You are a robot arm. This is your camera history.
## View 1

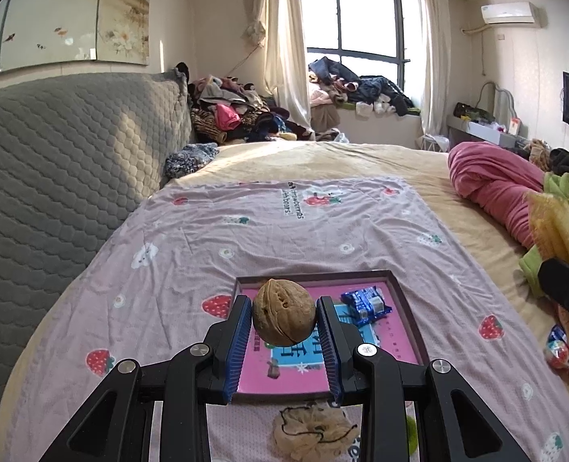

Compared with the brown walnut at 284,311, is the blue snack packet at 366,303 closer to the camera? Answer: nope
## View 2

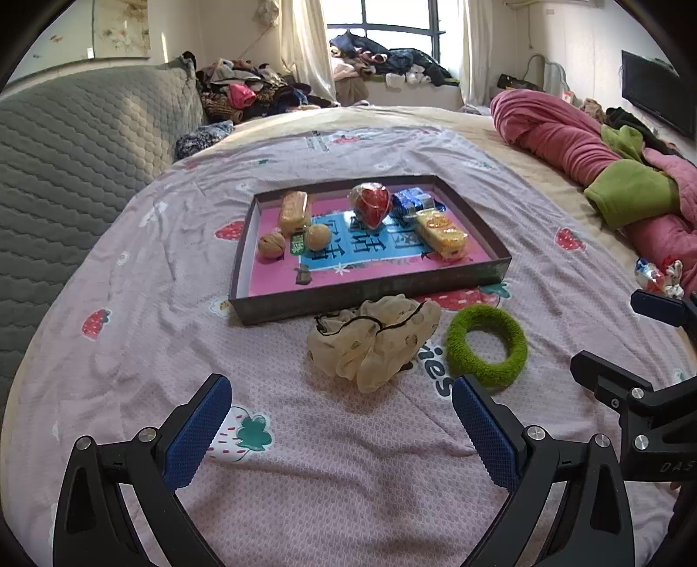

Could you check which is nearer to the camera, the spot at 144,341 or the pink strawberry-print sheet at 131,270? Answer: the spot at 144,341
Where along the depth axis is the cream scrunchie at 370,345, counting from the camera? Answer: ~17.9 centimetres
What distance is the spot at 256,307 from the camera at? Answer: ~24.8 centimetres
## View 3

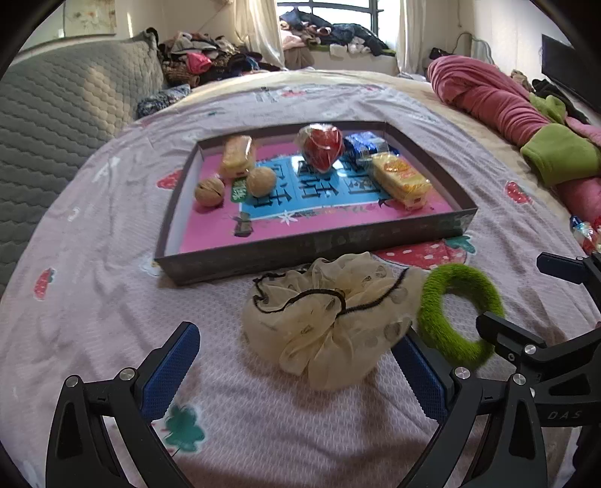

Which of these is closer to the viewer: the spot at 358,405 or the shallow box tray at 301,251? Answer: the spot at 358,405
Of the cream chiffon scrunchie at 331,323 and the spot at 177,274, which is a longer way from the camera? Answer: the spot at 177,274
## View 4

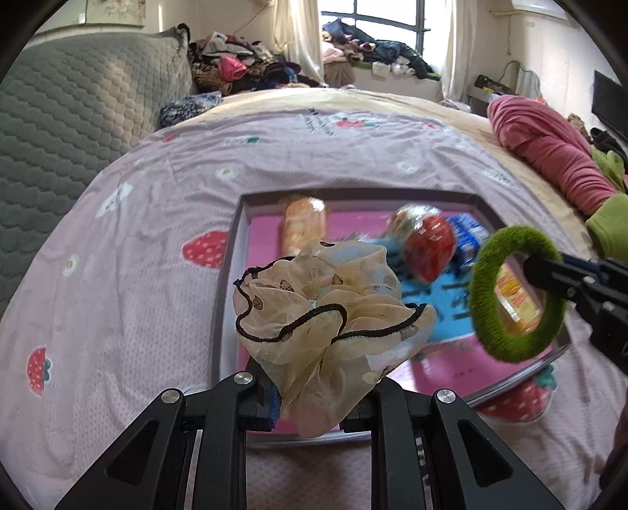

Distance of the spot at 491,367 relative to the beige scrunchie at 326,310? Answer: ~16.7 centimetres
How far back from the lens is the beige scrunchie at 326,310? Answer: ~8.5 centimetres
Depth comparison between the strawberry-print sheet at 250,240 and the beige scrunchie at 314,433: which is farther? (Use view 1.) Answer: the strawberry-print sheet
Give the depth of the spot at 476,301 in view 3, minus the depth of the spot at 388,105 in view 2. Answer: -206.3 centimetres
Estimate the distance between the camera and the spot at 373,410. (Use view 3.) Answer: ~10.8 centimetres
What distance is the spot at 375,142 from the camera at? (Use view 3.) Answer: ~26.5 centimetres
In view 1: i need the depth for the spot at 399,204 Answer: ~73.8 centimetres
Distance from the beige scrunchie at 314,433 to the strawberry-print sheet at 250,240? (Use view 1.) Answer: ~45.5 centimetres
